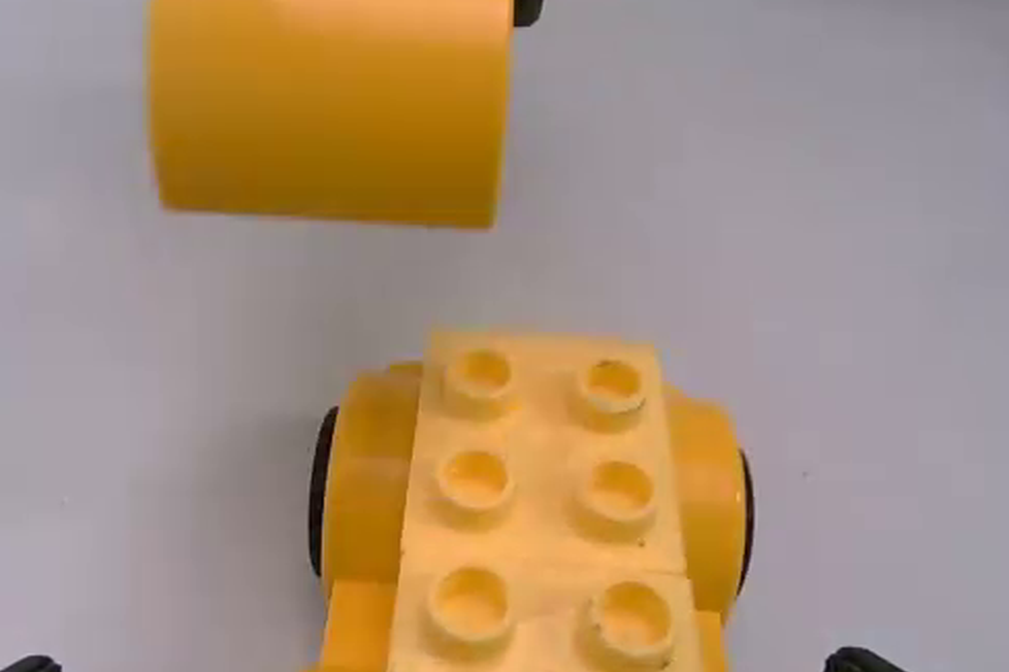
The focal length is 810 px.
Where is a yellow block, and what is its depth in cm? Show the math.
Position in the image: (329, 38)
Opposite edges: (149, 64), (506, 64)
Apparent span = 506 - 149 = 357 px
Actual span ≈ 3.3 cm
Depth = focal length × actual span / apparent span = 810 × 3.3 / 357 = 7.5 cm
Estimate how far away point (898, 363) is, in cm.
17.1
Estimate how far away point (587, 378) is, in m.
0.108
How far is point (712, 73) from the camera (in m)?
0.254
